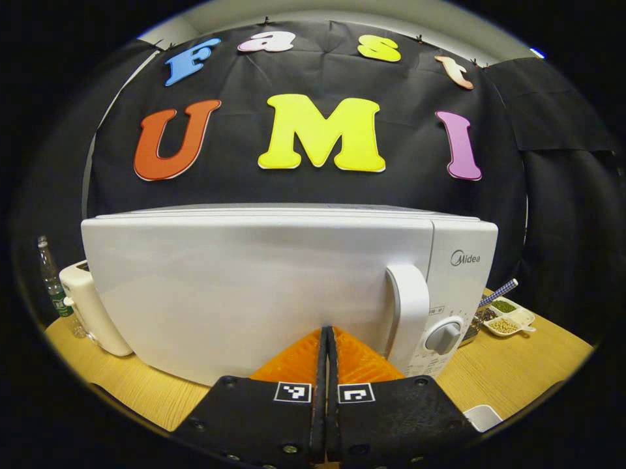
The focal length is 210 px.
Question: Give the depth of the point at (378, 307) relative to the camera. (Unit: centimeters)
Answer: 12.6

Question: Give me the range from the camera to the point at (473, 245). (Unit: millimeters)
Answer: 119

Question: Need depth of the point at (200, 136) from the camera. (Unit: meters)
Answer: 0.458

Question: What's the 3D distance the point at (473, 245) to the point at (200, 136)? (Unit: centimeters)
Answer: 63.7

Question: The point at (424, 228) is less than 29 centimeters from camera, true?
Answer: yes

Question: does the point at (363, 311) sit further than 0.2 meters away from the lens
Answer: no

